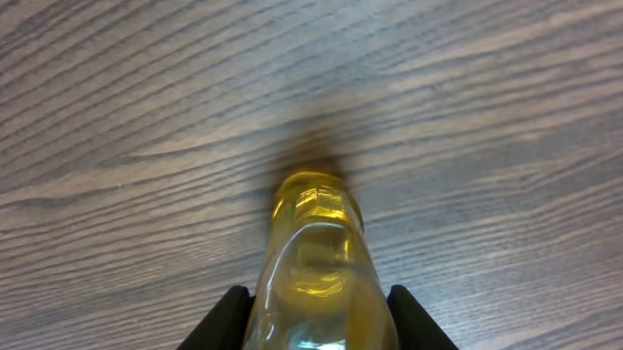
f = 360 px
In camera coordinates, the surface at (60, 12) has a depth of 7 inches.
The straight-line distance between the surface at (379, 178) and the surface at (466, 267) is 3 inches.
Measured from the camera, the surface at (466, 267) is 8 inches away.
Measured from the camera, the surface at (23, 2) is 7 inches away.
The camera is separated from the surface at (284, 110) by 7 inches.
